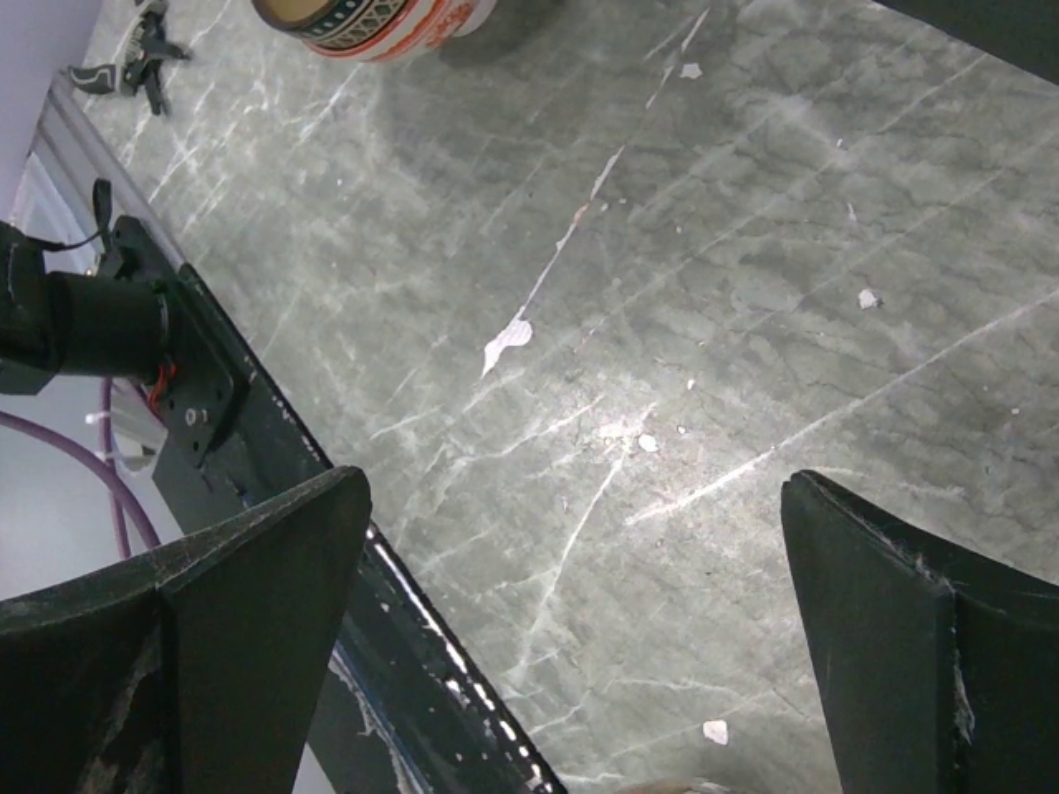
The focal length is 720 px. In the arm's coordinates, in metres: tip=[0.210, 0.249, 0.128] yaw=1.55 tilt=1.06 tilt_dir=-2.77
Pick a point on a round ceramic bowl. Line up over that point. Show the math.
Round ceramic bowl: pixel (401, 45)
Going straight down, the gripper lands at: (781, 468)
Gap right in the picture ≈ -0.136 m
Gap up in the picture ≈ 0.170 m
Picture right, in the arm's axes = (cos(yaw), sin(yaw)) = (cos(1.55), sin(1.55)) = (0.021, 1.000)
Picture up, in the arm's axes = (-sin(yaw), cos(yaw)) = (-1.000, 0.021)
Move = gap right × picture right + gap up × picture up = -0.136 × (0.021, 1.000) + 0.170 × (-1.000, 0.021) = (-0.173, -0.132) m
New position = tip + move = (0.210, 0.249) + (-0.173, -0.132) = (0.037, 0.117) m
Distance to move = √((-0.173)² + (-0.132)²) = 0.218 m
Already lined up (within 0.02 m)? 0.218 ≥ 0.02, so no
